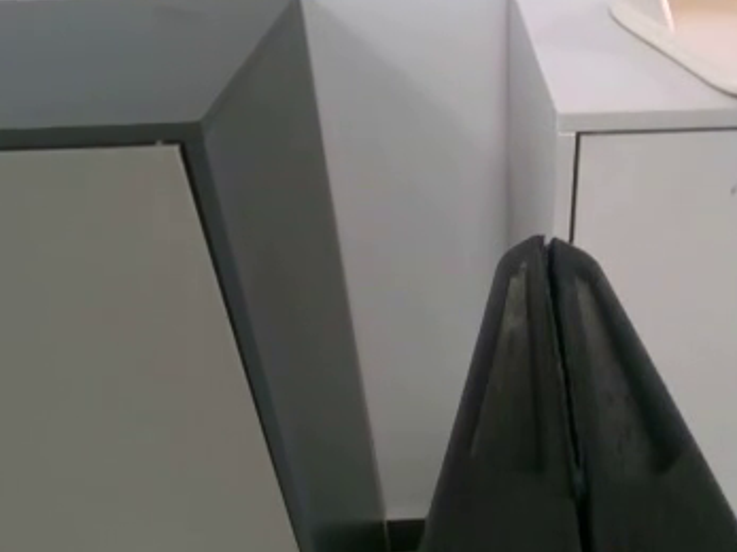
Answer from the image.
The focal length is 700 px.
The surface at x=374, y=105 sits 60 cm from the camera.
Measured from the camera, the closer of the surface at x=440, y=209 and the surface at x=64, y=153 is the surface at x=64, y=153.
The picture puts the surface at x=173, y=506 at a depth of 52 cm.
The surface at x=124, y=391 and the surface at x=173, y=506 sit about 12 cm from each other.
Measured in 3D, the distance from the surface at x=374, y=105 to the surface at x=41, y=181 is 30 cm.
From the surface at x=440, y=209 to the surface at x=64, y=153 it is 36 cm.
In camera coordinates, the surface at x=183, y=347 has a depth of 42 cm.
